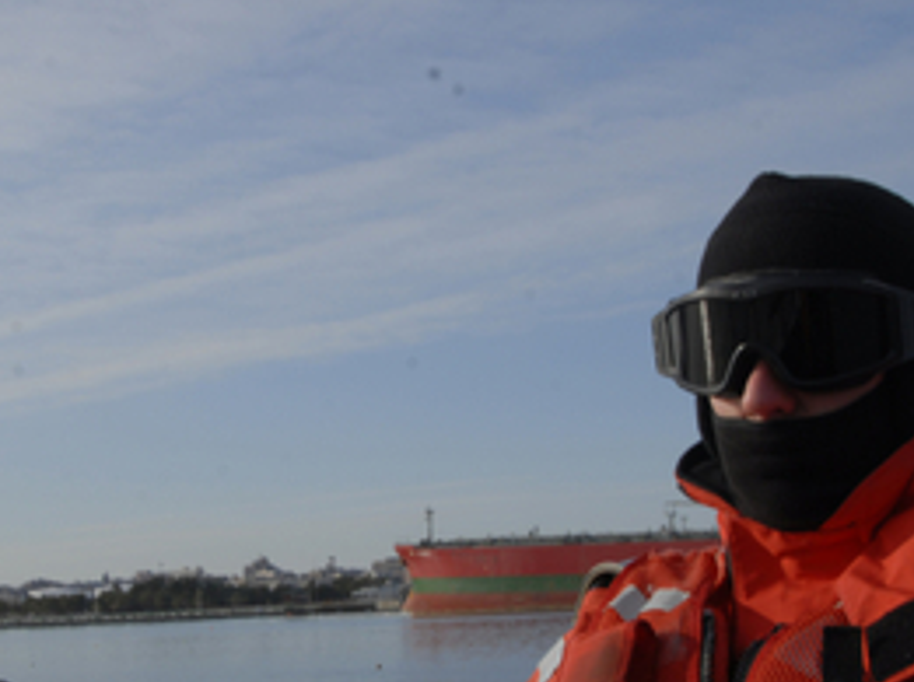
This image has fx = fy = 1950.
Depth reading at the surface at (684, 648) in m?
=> 1.33 metres
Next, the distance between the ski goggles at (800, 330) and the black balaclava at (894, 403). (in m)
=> 0.09 metres
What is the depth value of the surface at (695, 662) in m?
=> 1.31 metres
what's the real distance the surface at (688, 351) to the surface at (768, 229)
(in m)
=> 0.10 metres
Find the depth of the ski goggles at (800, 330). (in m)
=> 1.32 metres
